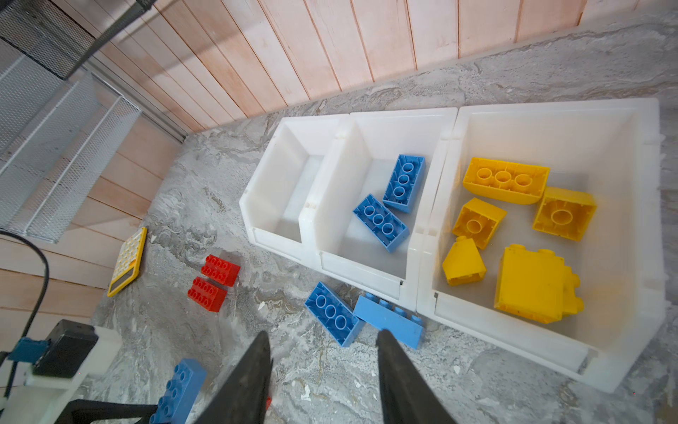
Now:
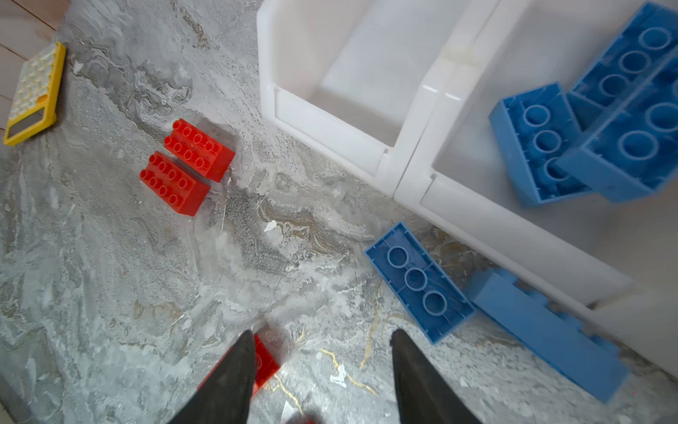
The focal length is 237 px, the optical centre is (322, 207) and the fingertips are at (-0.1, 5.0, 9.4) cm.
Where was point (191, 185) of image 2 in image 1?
[216, 291]
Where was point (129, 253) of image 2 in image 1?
[179, 349]
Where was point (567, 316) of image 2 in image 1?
[395, 308]
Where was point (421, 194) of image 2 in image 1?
[320, 264]
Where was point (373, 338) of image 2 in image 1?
[322, 360]
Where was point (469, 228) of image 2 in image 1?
[345, 275]
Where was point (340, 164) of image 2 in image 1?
[289, 259]
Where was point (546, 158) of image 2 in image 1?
[380, 226]
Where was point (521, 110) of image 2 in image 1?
[363, 210]
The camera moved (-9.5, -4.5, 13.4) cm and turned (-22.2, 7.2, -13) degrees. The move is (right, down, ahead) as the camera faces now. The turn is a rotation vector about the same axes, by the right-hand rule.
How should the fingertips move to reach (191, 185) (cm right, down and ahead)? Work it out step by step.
Match in image 1: (216, 291)
Lens distortion: small, but non-square pixels can throw off triangulation
Estimated depth ≈ 21.3 cm
Right of the camera = (x - centre x) · depth / focal length = (191 - 322) · 21.3 / 237 = -11.8 cm
Down from the camera = (y - centre y) · depth / focal length = (185 - 207) · 21.3 / 237 = -2.0 cm
Offset = (right, down, depth) - fingertips = (-11.8, -2.0, 21.3) - (-0.1, 5.0, 9.4) = (-11.7, -7.0, 11.9) cm
Between the fingers? no
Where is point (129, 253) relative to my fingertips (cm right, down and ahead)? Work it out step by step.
Match in image 1: (179, 349)
Lens distortion: small, but non-square pixels can throw off triangulation
Estimated depth ≈ 24.5 cm
Right of the camera ≈ -20.0 cm
Down from the camera ≈ 4.5 cm
Offset = (right, down, depth) - fingertips = (-20.0, 4.5, 24.5) - (-0.1, 5.0, 9.4) = (-19.9, -0.5, 15.1) cm
Between the fingers? no
